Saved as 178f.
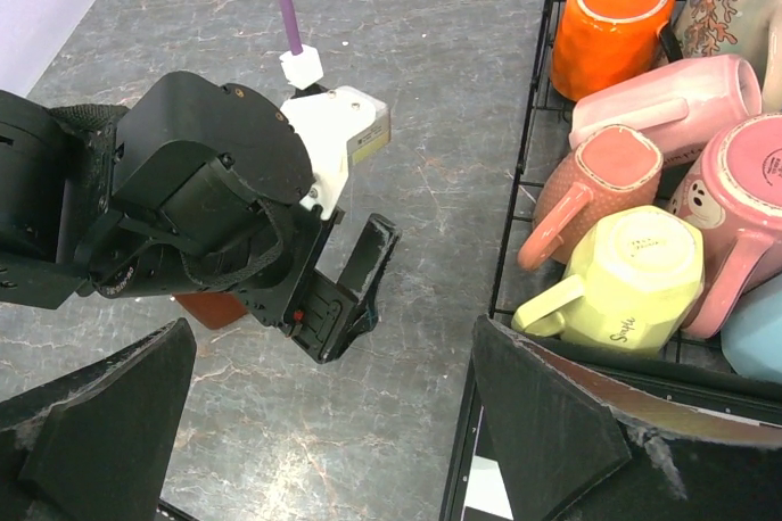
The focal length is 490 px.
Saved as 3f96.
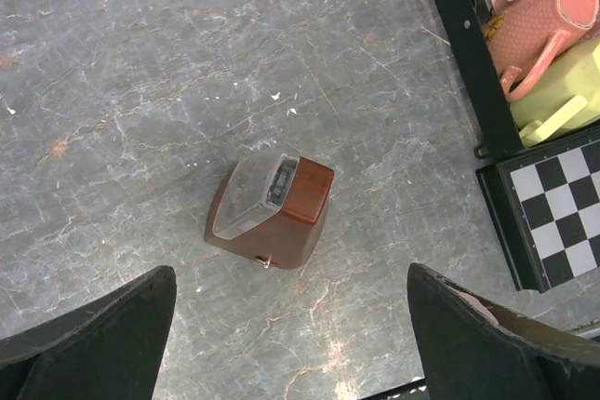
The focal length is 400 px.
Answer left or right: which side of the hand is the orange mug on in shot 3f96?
Right.
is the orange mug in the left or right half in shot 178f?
Right.
